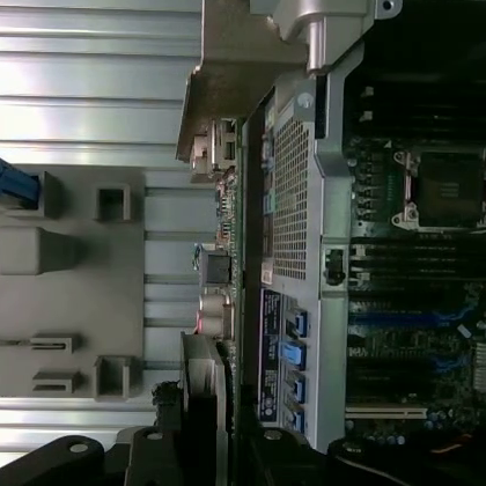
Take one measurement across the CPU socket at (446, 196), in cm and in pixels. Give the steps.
Actual size ≈ 7.3 cm
Opposite edges: (445, 230), (448, 147)
Size in the image = √((448 − 445)² + (230 − 147)²) = 83 px
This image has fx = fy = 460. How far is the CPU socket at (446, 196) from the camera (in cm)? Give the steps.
Depth = focal length × actual size / size in the image = 460 × 7.3 / 83 = 40.5 cm
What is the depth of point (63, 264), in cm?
36.1
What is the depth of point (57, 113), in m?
0.410
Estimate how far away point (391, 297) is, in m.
0.401
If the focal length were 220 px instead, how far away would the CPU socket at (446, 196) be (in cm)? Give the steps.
Depth = focal length × actual size / size in the image = 220 × 7.3 / 83 = 19.3 cm
